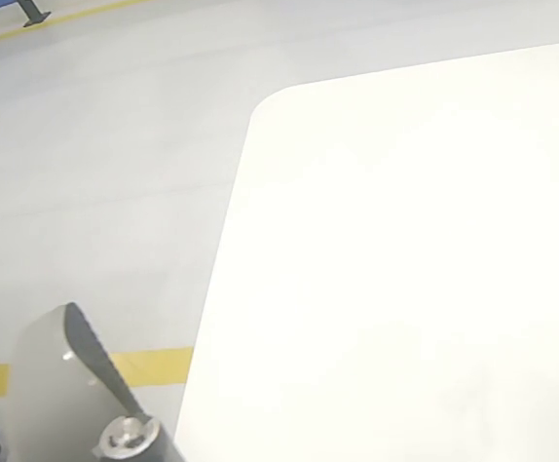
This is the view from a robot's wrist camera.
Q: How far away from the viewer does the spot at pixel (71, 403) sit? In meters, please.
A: 0.095
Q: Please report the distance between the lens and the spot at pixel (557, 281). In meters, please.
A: 0.294
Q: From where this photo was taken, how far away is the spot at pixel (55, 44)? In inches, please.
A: 123.4
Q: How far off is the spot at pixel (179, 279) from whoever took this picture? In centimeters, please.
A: 146.0
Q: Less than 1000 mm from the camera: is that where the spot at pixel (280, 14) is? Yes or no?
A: No
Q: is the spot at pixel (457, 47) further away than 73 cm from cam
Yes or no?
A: Yes
